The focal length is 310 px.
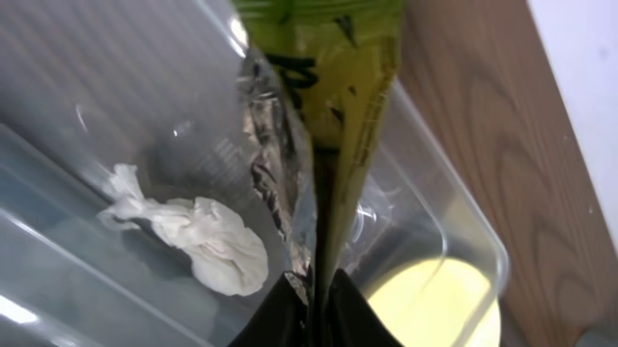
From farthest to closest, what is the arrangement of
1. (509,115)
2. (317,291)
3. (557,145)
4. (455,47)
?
1. (557,145)
2. (509,115)
3. (455,47)
4. (317,291)

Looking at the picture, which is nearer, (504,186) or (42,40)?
(42,40)

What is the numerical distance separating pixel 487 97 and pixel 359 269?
0.192 metres

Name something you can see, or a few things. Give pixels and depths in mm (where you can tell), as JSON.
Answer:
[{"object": "snack wrapper", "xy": [333, 116]}, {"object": "crumpled white scrap", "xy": [208, 245], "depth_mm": 167}]

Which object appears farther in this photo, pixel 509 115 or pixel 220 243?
pixel 509 115

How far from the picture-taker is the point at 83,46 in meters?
0.160

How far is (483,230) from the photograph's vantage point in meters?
0.303

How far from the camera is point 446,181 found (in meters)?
0.275

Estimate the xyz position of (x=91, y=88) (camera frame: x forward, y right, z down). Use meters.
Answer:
(0.163, -0.116, -0.045)

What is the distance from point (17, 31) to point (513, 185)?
388mm

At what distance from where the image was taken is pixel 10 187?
15.5 cm

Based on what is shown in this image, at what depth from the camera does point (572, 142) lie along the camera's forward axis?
13.47 inches

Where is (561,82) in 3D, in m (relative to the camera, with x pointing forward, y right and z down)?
(0.313, 0.252, -0.093)

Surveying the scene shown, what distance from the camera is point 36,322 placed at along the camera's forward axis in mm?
164

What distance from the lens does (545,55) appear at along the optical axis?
305mm

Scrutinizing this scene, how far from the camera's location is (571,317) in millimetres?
390

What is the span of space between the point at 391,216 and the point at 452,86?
0.122 m

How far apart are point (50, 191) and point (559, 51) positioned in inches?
16.36
